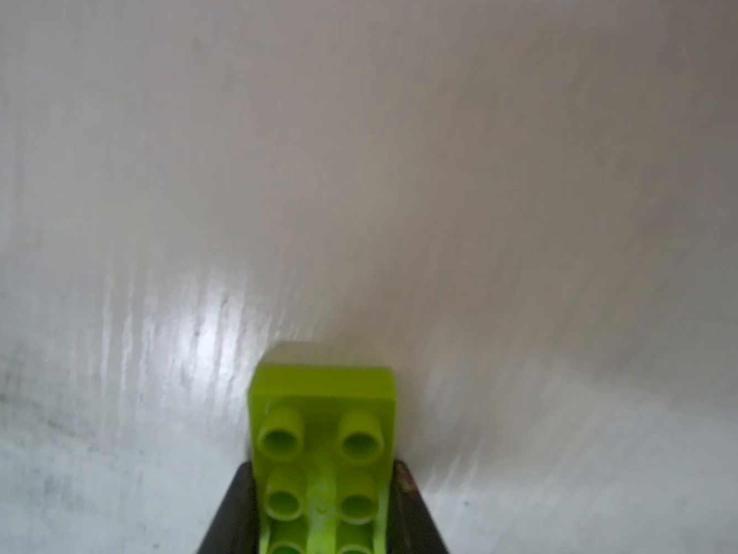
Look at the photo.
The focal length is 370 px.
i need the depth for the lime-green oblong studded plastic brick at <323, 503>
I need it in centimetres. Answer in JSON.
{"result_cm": 8.6}
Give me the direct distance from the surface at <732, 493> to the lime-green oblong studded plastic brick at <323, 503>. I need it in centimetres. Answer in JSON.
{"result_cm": 11.0}
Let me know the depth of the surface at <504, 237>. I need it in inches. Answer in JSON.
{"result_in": 3.2}
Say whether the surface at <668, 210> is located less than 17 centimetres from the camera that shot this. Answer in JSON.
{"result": true}
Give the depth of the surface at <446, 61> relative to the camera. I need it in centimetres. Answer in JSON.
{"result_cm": 6.8}
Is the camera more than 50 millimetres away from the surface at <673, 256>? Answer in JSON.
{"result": true}
